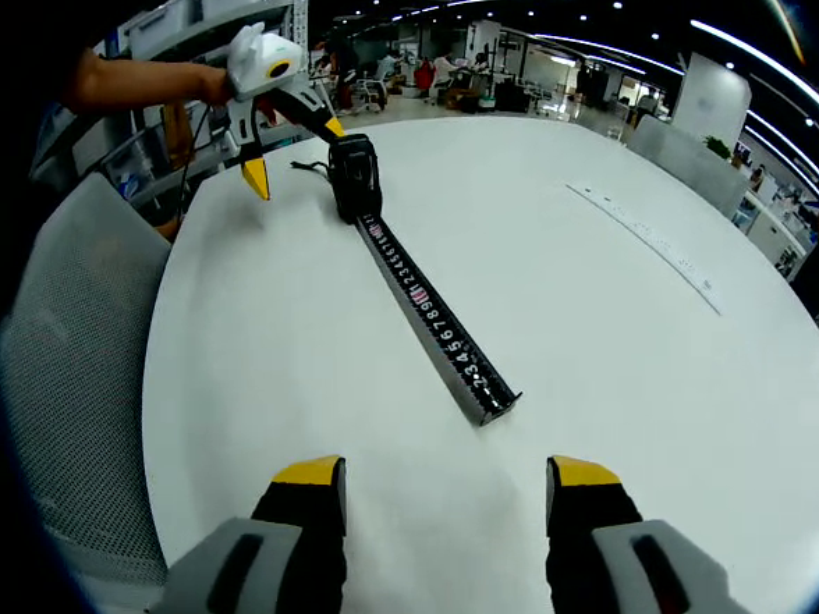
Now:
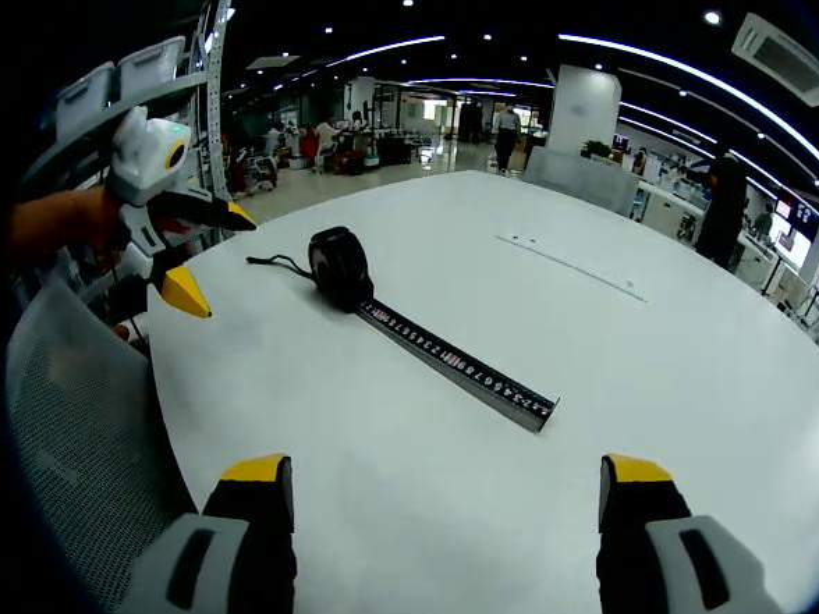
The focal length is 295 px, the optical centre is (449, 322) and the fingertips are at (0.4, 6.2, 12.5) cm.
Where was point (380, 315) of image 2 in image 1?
[376, 231]
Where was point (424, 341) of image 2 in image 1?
[401, 267]
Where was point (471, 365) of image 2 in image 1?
[437, 309]
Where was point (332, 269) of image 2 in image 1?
[336, 171]
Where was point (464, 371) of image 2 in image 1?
[425, 313]
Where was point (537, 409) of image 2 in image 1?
[489, 395]
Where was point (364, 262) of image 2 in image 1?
[375, 172]
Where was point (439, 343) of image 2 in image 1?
[415, 272]
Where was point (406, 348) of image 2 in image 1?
[381, 271]
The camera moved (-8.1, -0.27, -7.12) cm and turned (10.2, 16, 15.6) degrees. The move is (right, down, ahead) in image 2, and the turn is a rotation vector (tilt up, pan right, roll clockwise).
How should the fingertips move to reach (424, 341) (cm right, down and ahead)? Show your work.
Same point in image 1: (401, 267)
Lens distortion: small
Corrected for the turn = (401, 267) rotated by (-10.2, -16, -15.6) degrees = (305, 345)
Shift in x = 305 − 424 = -119 px
Pixels from centre = 305 − 449 = -144 px
Depth = (focal length × move right − pixels from centre × move ahead) ÷ shift = (295 × (-8.1) − (-144) × (-7.12)) ÷ (-119) = (-2389.5 − 1025.28) ÷ (-119) = -3414.78 ÷ (-119) = 28.7 cm
Right of the camera = (x − centre x) × depth ÷ focal length = (424 − 449) × 28.7 ÷ 295 = -2.4 cm
Down from the camera = (y − centre y) × depth ÷ focal length = (341 − 322) × 28.7 ÷ 295 = 1.8 cm
Offset = (right, down, depth) − fingertips = (-2.4, 1.8, 28.7) − (0.4, 6.2, 12.5) = (-2.8, -4.4, 16.2) cm
Between the fingers? no
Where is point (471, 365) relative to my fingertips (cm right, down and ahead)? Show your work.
Same point in image 1: (437, 309)
Lens distortion: small
Corrected for the turn = (437, 309) rotated by (-10.2, -16, -15.6) degrees = (356, 378)
Shift in x = 356 − 471 = -115 px
Pixels from centre = 356 − 449 = -93 px
Depth = (focal length × move right − pixels from centre × move ahead) ÷ shift = (295 × (-8.1) − (-93) × (-7.12)) ÷ (-115) = (-2389.5 − 662.16) ÷ (-115) = -3051.66 ÷ (-115) = 26.5 cm
Right of the camera = (x − centre x) × depth ÷ focal length = (471 − 449) × 26.5 ÷ 295 = 2.0 cm
Down from the camera = (y − centre y) × depth ÷ focal length = (365 − 322) × 26.5 ÷ 295 = 3.9 cm
Offset = (right, down, depth) − fingertips = (2.0, 3.9, 26.5) − (0.4, 6.2, 12.5) = (1.6, -2.3, 14.0) cm
Between the fingers? no
